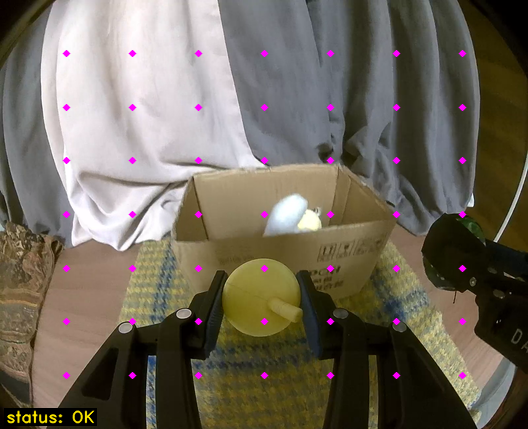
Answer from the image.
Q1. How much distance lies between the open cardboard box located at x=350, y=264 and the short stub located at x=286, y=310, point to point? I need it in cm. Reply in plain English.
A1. The open cardboard box located at x=350, y=264 and the short stub located at x=286, y=310 are 16 centimeters apart.

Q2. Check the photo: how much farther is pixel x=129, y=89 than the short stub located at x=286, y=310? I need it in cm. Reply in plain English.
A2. With the short stub located at x=286, y=310 set to zero depth, pixel x=129, y=89 sits at 18 centimeters.

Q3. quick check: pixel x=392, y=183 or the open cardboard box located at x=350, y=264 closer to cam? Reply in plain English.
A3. Checking pixel x=392, y=183 against the open cardboard box located at x=350, y=264, the one with less depth is the open cardboard box located at x=350, y=264.

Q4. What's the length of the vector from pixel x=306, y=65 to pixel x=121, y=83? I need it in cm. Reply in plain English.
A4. The distance separating pixel x=306, y=65 and pixel x=121, y=83 is roughly 35 centimeters.

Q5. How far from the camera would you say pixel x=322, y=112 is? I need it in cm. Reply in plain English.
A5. Along the camera's viewing axis, pixel x=322, y=112 is 35 centimeters out.

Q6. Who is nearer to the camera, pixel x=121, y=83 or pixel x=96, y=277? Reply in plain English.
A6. Measured from the camera, the closer of pixel x=121, y=83 and pixel x=96, y=277 is pixel x=121, y=83.

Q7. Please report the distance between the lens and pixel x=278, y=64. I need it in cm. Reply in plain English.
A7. In this image, the depth of pixel x=278, y=64 is roughly 29 centimeters.

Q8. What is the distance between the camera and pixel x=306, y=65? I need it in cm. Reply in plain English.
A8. Pixel x=306, y=65 sits 28 centimeters from the camera.

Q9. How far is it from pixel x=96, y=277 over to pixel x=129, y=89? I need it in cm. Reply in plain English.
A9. Pixel x=129, y=89 lies at a distance from pixel x=96, y=277 of about 39 centimeters.

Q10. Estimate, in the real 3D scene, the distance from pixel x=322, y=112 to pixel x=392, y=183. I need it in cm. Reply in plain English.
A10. The actual distance between pixel x=322, y=112 and pixel x=392, y=183 is close to 25 centimeters.

